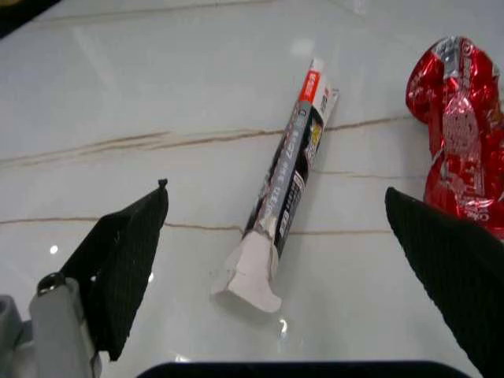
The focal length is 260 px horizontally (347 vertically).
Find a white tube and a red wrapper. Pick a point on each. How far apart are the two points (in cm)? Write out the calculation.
White tube: pixel (284, 176), depth ≈ 19.7 cm
Red wrapper: pixel (456, 133), depth ≈ 17.6 cm
Difference across the image ≈ 12.1 cm
Depth difference = 19.7 − 17.6 = 2.1 cm
Distance = √(difference across the image² + depth difference²) = √(12.1² + 2.1²) = 12.3 cm
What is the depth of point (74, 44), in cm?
49.3
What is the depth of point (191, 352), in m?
0.166
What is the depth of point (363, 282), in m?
0.172
